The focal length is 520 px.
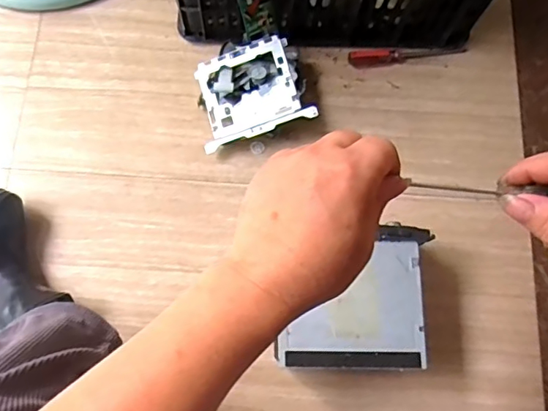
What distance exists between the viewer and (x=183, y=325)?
25.8 centimetres

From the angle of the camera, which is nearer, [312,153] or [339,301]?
[312,153]

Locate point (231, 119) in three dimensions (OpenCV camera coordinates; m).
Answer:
(-0.065, -0.131, 0.786)

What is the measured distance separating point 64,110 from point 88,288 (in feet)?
0.975

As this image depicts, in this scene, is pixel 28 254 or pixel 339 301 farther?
pixel 28 254

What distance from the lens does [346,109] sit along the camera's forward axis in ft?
2.744

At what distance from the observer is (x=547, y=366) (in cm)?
76.2

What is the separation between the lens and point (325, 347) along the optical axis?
631 mm

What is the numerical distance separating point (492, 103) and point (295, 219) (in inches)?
27.06

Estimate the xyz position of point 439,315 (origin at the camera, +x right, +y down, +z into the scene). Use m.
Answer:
(0.238, 0.159, 0.758)

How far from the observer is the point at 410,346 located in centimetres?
63.5

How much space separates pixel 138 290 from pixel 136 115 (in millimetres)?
283

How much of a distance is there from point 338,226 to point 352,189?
2.1 cm

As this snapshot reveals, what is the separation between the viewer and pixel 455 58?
0.866 metres

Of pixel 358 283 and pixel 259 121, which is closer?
pixel 358 283

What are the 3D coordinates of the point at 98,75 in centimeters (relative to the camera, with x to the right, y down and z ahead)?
(-29.1, -21.5, 84.4)

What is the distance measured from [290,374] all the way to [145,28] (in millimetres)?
605

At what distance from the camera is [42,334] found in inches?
19.46

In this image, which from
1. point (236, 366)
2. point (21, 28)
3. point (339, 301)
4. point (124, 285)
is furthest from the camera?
point (21, 28)

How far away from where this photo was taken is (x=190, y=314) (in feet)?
0.860

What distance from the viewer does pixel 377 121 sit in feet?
2.747

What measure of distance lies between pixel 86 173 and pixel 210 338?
2.008ft

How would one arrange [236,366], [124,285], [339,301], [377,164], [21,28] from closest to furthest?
[236,366], [377,164], [339,301], [124,285], [21,28]
